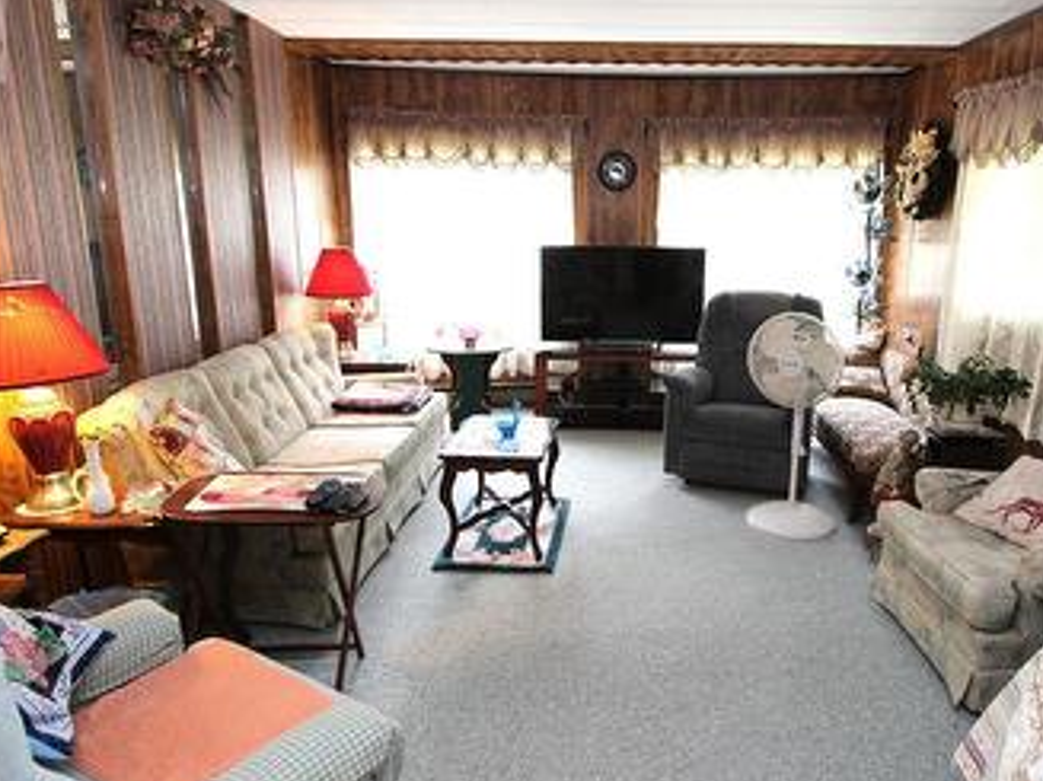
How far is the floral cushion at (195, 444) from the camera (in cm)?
255.7
